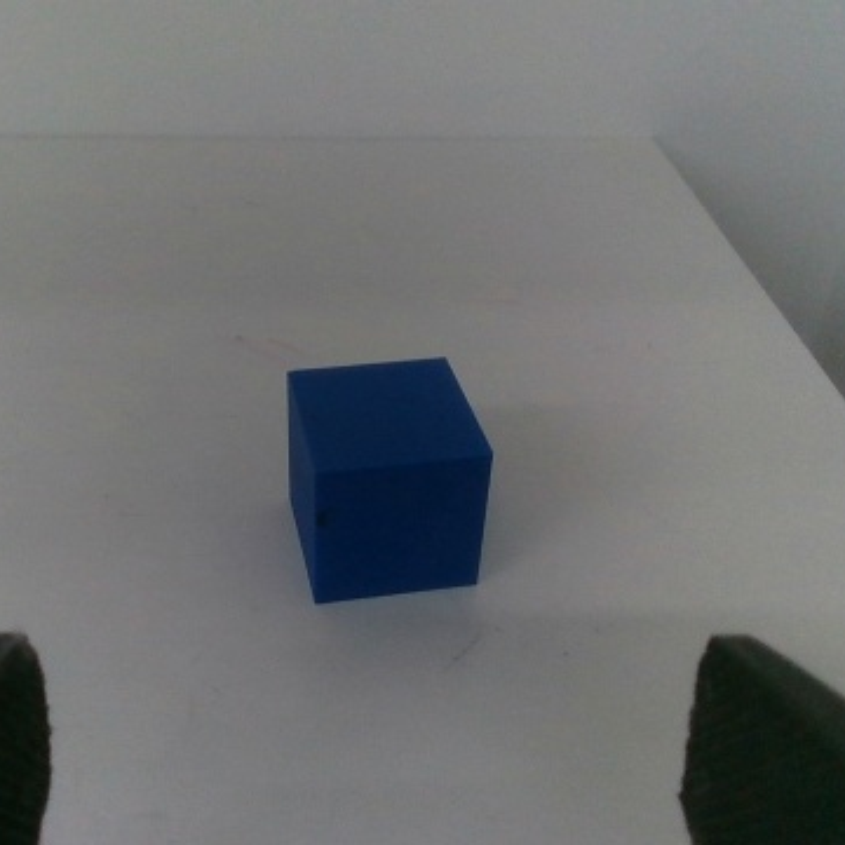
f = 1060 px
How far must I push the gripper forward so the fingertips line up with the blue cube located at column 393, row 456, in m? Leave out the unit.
0.166
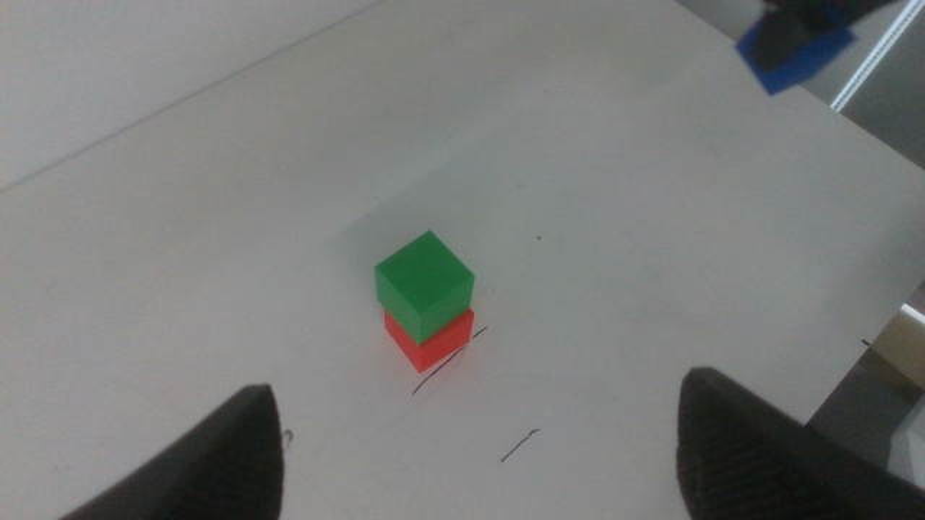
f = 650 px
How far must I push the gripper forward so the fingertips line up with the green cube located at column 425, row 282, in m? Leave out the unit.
0.291
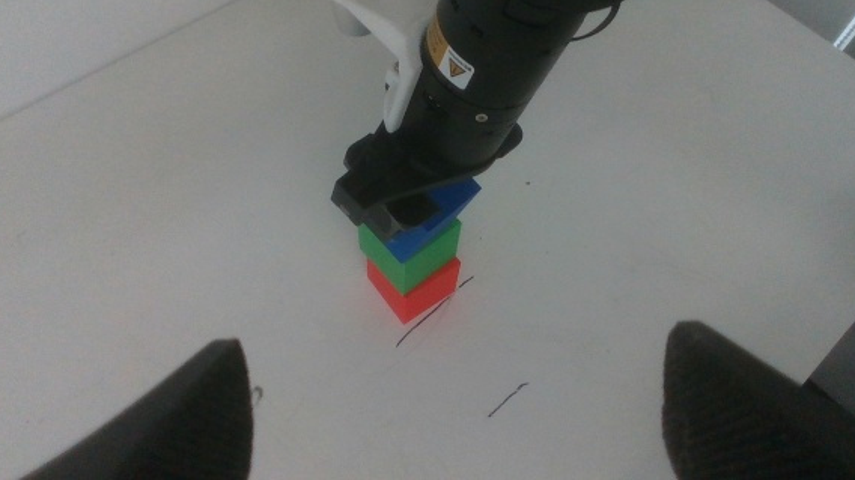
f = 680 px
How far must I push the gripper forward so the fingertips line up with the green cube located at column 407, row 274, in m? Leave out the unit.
0.290
